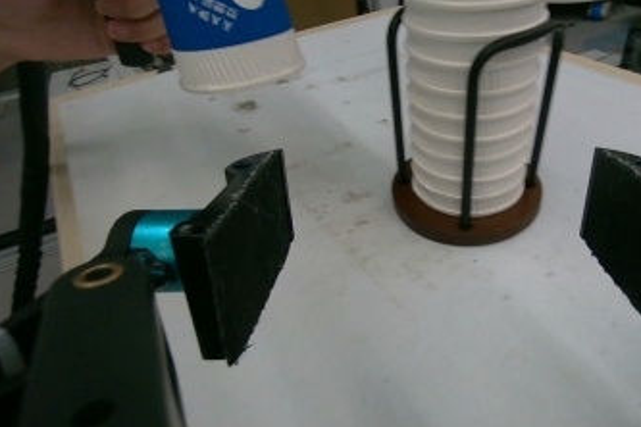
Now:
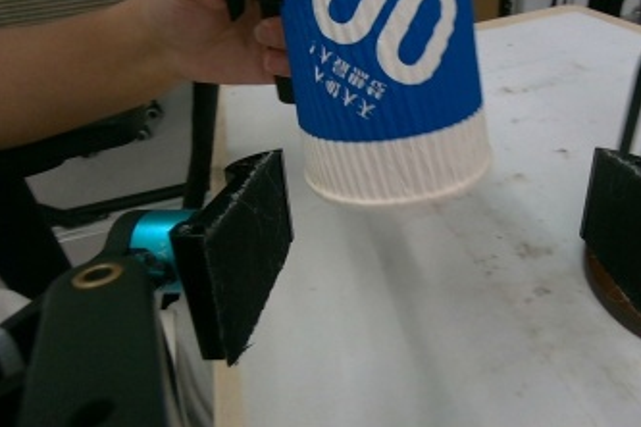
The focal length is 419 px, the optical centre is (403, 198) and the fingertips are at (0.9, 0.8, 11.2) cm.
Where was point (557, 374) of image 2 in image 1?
[368, 274]
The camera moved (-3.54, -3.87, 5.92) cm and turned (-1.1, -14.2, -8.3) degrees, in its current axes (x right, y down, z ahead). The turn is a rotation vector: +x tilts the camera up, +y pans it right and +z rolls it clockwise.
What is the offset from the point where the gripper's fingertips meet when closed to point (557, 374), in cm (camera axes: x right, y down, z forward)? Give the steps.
Same point in image 1: (368, 274)
Lens distortion: small
Without the rotation = (368, 274) rotated by (1.1, 14.2, 8.3) degrees = (462, 268)
Shift in y = 268 - 374 = -106 px
Pixels from centre = 268 - 198 = 70 px
Depth = (focal length × move down - pixels from centre × move ahead) / shift = (419 × (-3.87) - 70 × 5.92) / (-106) = (-1621.53 - 414.4) / (-106) = -2035.93 / (-106) = 19.2 cm
Right of the camera = (x - centre x) × depth / focal length = (557 - 403) × 19.2 / 419 = 7.1 cm
Down from the camera = (y - centre y) × depth / focal length = (374 - 198) × 19.2 / 419 = 8.1 cm
Offset = (right, down, depth) - fingertips = (7.1, 8.1, 19.2) - (0.9, 0.8, 11.2) = (6.2, 7.3, 8.0) cm
Between the fingers? no
